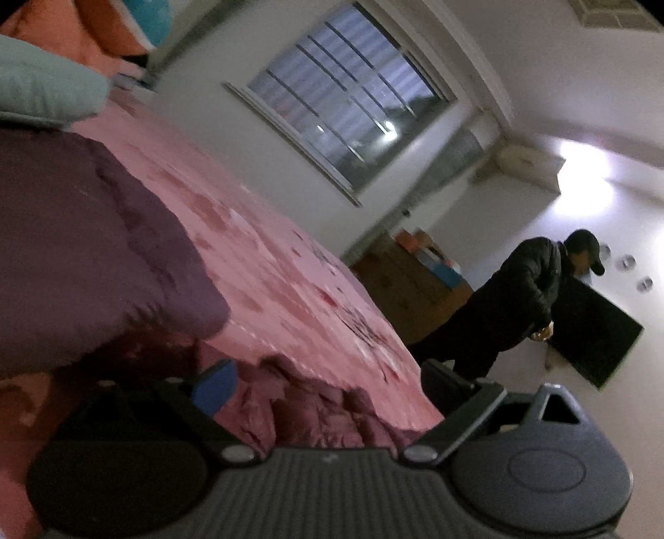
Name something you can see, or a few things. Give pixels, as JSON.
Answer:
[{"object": "barred window", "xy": [353, 108]}]

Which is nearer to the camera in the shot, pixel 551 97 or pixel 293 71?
pixel 551 97

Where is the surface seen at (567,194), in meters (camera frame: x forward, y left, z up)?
(1.669, -1.723, 0.676)

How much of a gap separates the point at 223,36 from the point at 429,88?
1789 millimetres

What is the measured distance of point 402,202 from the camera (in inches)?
97.72

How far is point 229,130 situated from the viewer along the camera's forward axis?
194.3 centimetres

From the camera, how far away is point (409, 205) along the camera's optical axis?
2.442 metres

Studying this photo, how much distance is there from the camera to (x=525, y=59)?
1.363 m

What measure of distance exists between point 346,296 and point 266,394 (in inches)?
31.10

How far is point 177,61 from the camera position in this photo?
1.569 meters

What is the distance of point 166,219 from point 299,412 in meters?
0.233

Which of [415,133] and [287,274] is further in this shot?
[415,133]

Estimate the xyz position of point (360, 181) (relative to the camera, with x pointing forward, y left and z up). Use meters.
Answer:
(2.439, -0.254, 0.880)

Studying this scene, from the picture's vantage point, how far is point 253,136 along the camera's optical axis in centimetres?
201.3

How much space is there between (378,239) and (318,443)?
2393 mm

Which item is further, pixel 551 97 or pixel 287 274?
pixel 551 97

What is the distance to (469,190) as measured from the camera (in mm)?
2463

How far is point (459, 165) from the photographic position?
2323 mm
